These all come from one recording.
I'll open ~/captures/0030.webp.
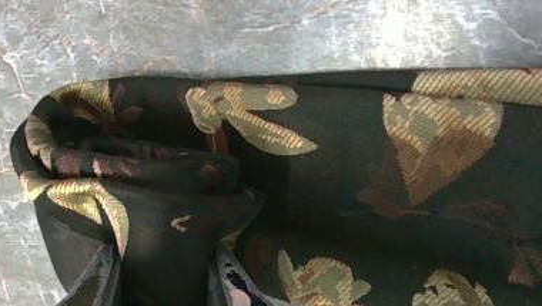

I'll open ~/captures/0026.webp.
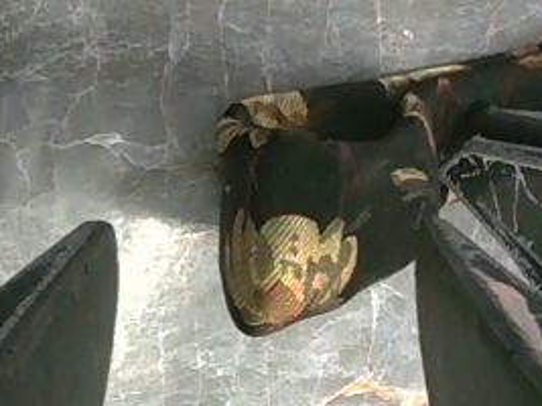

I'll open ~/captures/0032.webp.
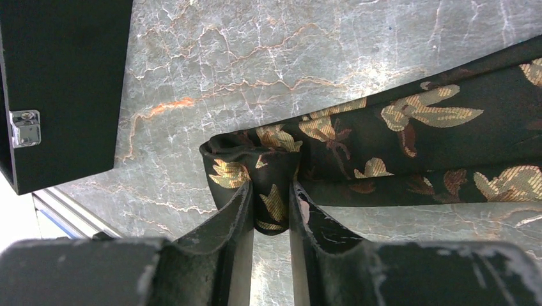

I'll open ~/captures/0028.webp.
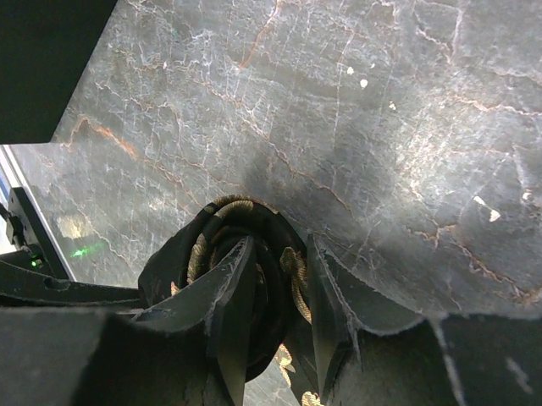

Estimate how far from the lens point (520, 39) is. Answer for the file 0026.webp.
233 mm

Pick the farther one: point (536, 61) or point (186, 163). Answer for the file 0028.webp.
Point (186, 163)

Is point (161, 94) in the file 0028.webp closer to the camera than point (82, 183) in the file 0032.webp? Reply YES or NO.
YES

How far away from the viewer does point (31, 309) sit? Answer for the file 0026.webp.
104 mm

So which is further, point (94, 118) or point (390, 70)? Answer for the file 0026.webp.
Point (390, 70)

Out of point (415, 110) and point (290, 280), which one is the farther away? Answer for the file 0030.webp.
Point (290, 280)

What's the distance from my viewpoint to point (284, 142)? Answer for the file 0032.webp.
153 mm

